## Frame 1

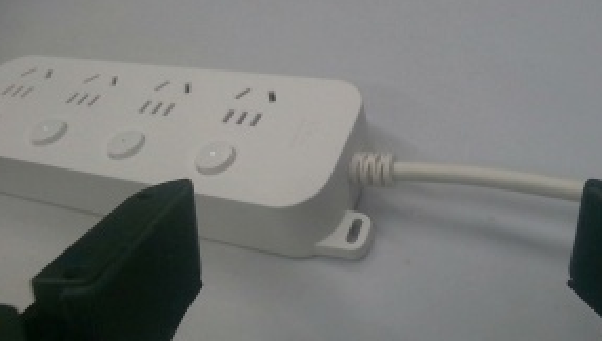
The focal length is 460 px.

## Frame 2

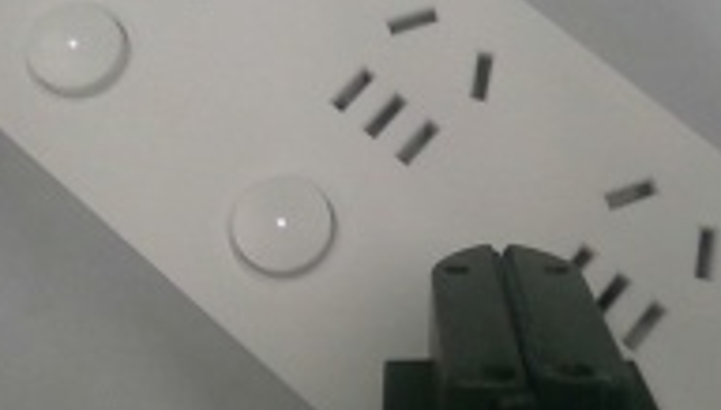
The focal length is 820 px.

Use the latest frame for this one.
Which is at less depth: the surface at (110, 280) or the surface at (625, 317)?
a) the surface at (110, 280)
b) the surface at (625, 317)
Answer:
b
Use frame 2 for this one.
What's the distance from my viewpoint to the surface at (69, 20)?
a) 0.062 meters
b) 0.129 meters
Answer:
b
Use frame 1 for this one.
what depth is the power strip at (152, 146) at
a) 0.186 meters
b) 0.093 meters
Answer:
a
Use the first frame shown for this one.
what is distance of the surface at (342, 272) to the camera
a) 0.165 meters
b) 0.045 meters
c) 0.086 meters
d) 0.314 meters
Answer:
a
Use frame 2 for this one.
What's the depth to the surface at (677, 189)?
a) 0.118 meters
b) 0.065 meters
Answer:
a
